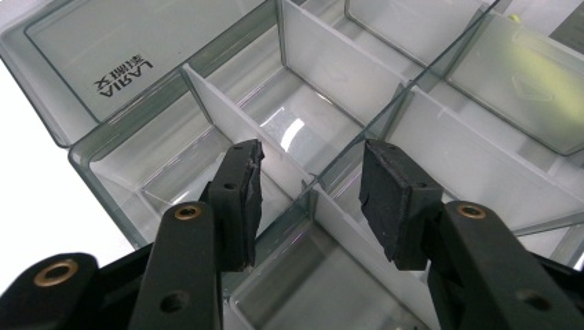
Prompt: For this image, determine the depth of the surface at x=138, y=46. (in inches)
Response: Approx. 6.6 inches

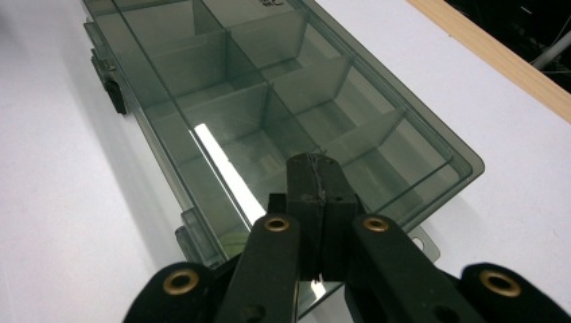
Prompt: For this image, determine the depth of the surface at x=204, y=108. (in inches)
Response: Approx. 5.7 inches

